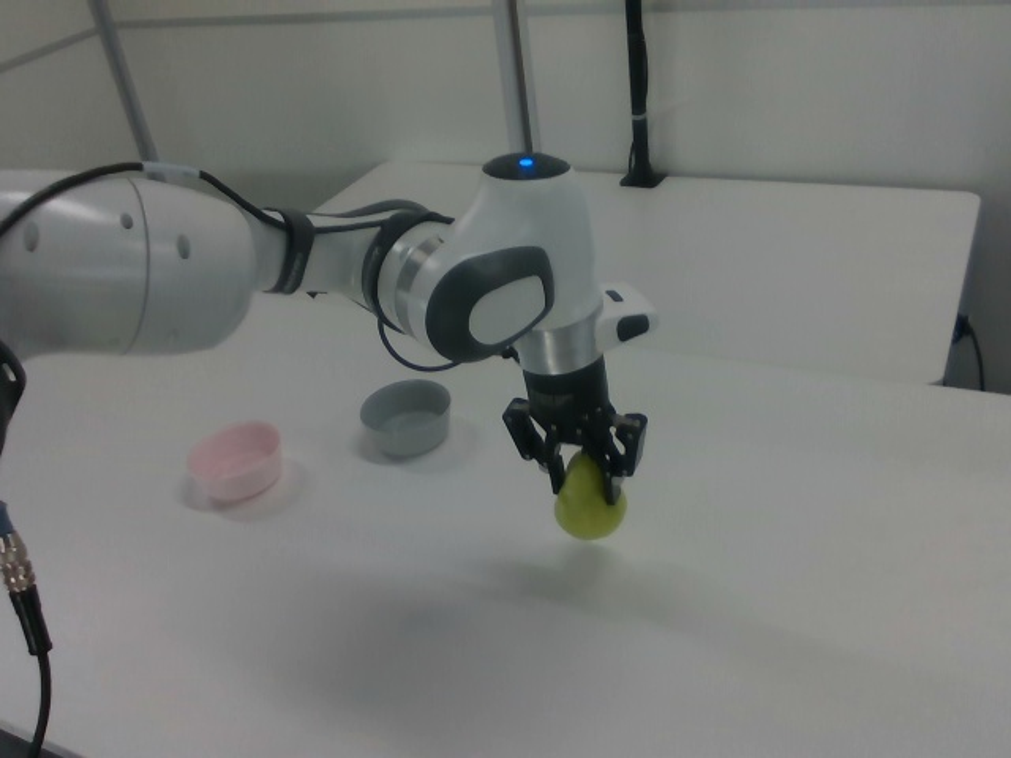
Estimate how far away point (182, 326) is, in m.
0.57
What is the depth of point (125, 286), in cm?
54.7
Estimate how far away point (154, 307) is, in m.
0.56
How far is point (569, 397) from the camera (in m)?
0.84
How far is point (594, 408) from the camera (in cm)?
85.6
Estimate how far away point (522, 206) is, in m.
0.72
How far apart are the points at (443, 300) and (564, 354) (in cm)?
14.3
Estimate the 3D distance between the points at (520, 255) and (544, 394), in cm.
16.2
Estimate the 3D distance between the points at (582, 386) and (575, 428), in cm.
5.8
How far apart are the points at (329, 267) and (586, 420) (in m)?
0.28
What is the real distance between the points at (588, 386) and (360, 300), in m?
0.21
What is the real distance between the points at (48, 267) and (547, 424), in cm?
47.9
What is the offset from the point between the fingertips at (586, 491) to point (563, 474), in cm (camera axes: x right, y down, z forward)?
-2.3, -1.7, 0.8
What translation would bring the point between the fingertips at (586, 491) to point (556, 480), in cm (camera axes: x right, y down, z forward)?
-3.0, -1.2, -0.5
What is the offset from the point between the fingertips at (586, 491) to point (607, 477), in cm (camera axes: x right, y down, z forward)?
1.6, -1.8, -4.1
